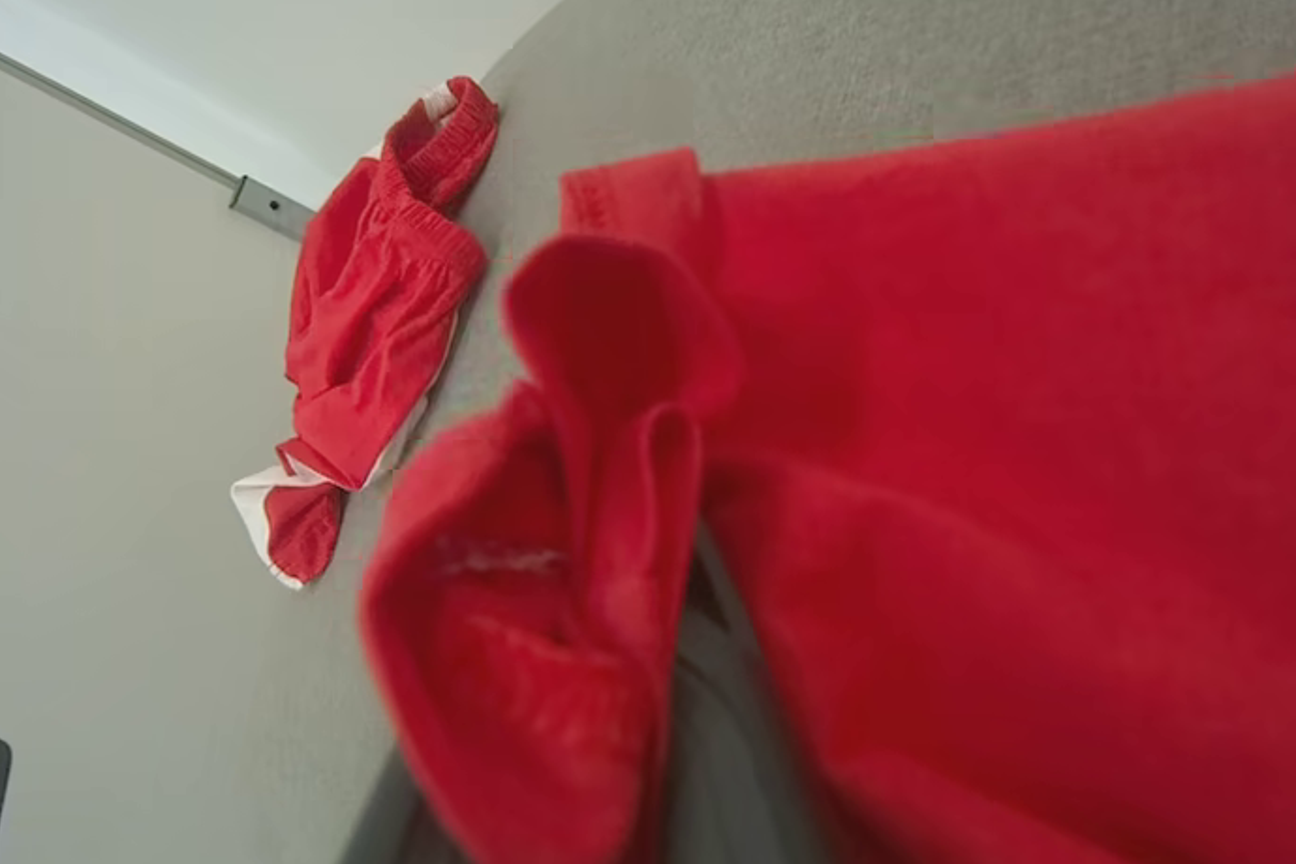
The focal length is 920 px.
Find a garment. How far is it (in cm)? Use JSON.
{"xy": [385, 278], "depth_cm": 37.7}
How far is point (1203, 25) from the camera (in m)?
0.165
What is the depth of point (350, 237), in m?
0.426
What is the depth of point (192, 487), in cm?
100.2
